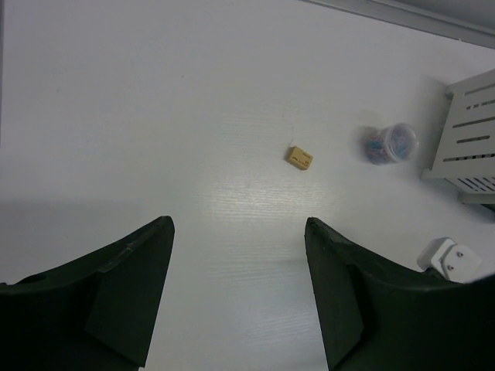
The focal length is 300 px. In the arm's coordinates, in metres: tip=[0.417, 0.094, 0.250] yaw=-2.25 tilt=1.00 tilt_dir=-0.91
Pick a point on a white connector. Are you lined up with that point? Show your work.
White connector: pixel (448, 257)
Going straight down, the gripper lands at: (180, 216)
Error right in the image ≈ 0.262 m
Error up in the image ≈ -0.044 m
Image right, in the arm's axes = (cos(yaw), sin(yaw)) = (cos(-2.25), sin(-2.25)) = (-0.628, -0.778)
Image up, in the arm's axes = (-sin(yaw), cos(yaw)) = (0.778, -0.628)
Move = error right × image right + error up × image up = 0.262 × (-0.628, -0.778) + (-0.044) × (0.778, -0.628) = (-0.199, -0.176) m
Goal = tip + move = (0.417, 0.094) + (-0.199, -0.176) = (0.218, -0.082) m
Length of the move = √((-0.199)² + (-0.176)²) = 0.266 m
Lined up (within 0.02 m)? 0.266 ≥ 0.02, so no
